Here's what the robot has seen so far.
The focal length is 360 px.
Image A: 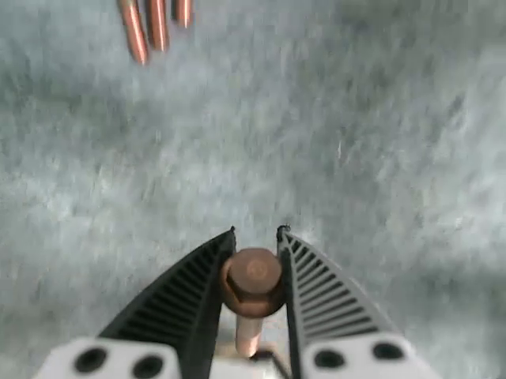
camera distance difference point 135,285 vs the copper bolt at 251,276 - 126 millimetres.
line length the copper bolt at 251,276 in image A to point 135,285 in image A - 151 millimetres.
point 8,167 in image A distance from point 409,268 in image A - 258 millimetres.
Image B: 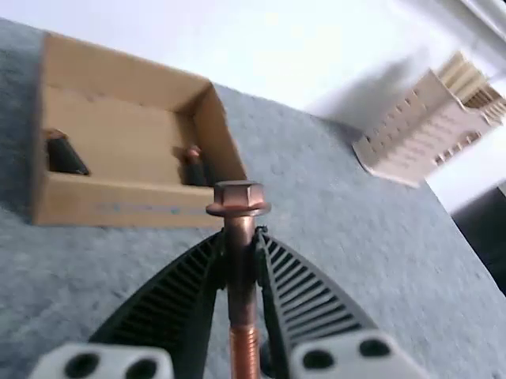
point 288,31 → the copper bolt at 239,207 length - 402 millimetres.
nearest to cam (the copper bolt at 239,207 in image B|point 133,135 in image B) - The copper bolt at 239,207 in image B.
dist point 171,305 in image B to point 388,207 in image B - 493 millimetres.
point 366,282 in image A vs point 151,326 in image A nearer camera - Point 151,326 in image A.
